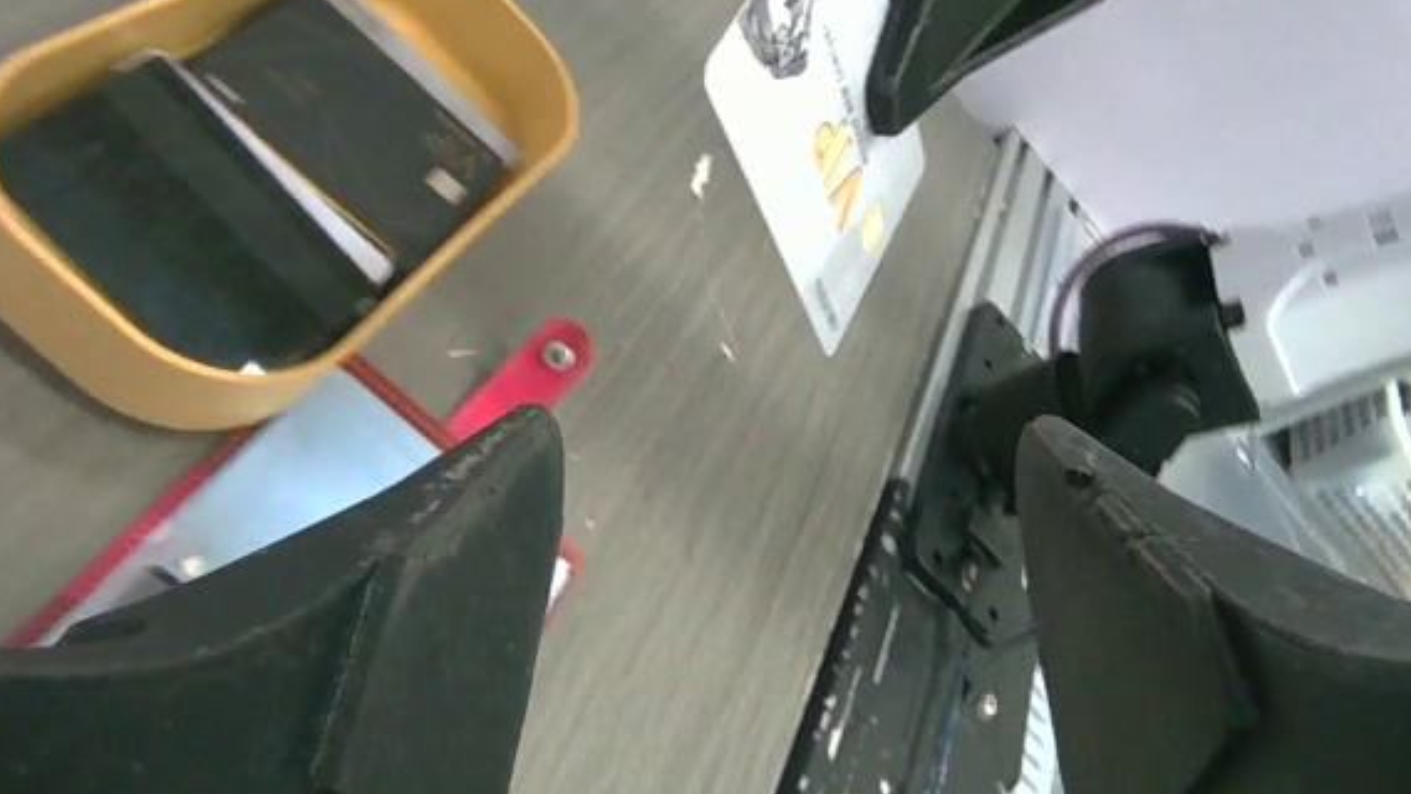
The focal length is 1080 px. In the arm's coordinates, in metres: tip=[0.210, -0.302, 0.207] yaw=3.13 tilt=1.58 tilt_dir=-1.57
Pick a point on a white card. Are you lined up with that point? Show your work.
White card: at (829, 172)
Where the gripper would land if lowered vertically: (257, 763)
Offset right in the picture ~ 0.016 m
Offset up in the picture ~ 0.071 m
Picture right, in the arm's axes = (cos(yaw), sin(yaw)) = (cos(3.13), sin(3.13)) = (-1.000, 0.012)
Picture up, in the arm's axes = (-sin(yaw), cos(yaw)) = (-0.012, -1.000)
Move = offset right * picture right + offset up * picture up = 0.016 * (-1.000, 0.012) + 0.071 * (-0.012, -1.000) = (-0.017, -0.071) m
Target = tip + move = (0.210, -0.302) + (-0.017, -0.071) = (0.193, -0.373) m
Length of the move = sqrt((-0.017)**2 + (-0.071)**2) = 0.073 m
Lined up (within 0.02 m)? 0.073 >= 0.02, so no
